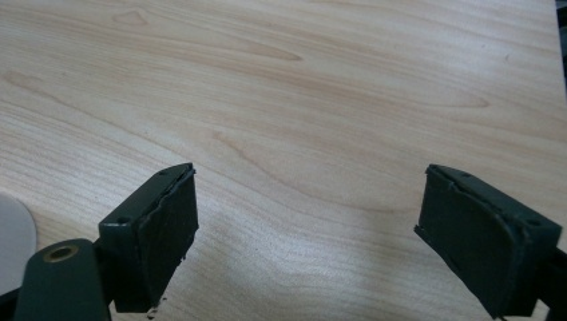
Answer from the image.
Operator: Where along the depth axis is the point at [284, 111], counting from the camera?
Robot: It's about 14.3 cm away.
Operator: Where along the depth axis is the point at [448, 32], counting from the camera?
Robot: It's about 16.7 cm away.
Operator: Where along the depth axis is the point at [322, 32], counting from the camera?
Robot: It's about 16.6 cm away.
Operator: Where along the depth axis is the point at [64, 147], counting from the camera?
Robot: It's about 13.3 cm away.
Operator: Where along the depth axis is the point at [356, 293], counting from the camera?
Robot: It's about 10.9 cm away.
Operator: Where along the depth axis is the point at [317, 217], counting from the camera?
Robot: It's about 12.1 cm away.
